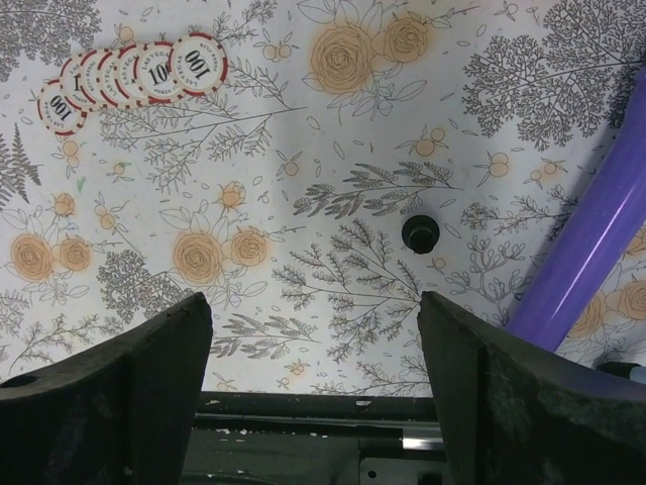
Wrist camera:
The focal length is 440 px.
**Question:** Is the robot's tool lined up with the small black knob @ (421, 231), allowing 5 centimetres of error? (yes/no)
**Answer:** No

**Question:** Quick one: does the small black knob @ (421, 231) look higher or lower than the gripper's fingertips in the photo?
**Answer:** Higher

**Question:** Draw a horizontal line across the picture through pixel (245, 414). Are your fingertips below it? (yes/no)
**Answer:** No

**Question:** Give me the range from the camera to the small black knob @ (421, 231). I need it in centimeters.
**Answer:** 28.2

